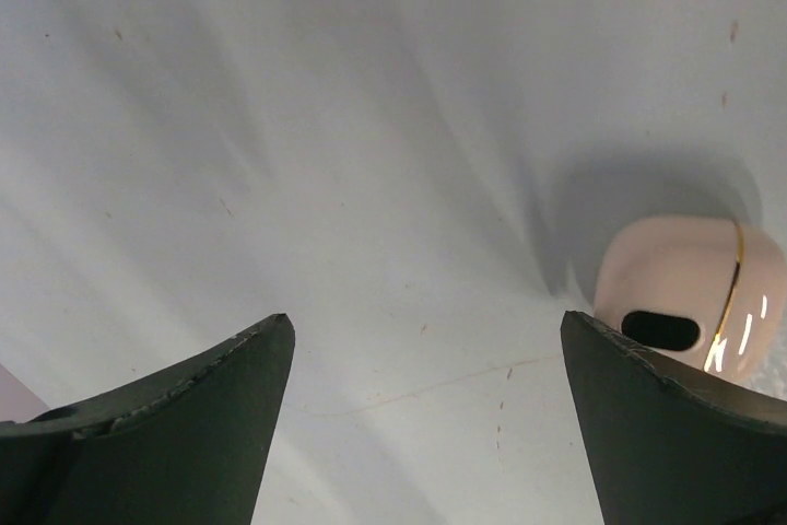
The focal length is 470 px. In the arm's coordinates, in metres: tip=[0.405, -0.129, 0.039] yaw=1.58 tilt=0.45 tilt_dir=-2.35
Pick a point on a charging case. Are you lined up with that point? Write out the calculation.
Charging case: at (691, 294)
Spot straight below the gripper: (447, 282)
Error right in the image ≈ 0.070 m
Error up in the image ≈ 0.025 m (measured parallel to the ground, though from here the point appears below the landing spot)
Image right, in the arm's axes = (cos(yaw), sin(yaw)) = (cos(1.58), sin(1.58)) = (-0.009, 1.000)
Image up, in the arm's axes = (-sin(yaw), cos(yaw)) = (-1.000, -0.009)
Move = error right × image right + error up × image up = 0.070 × (-0.009, 1.000) + 0.025 × (-1.000, -0.009) = (-0.026, 0.070) m
Target = tip + move = (0.405, -0.129) + (-0.026, 0.070) = (0.379, -0.059) m
Length of the move = √((-0.026)² + 0.070²) = 0.075 m
Lined up (within 0.02 m)? 0.075 ≥ 0.02, so no
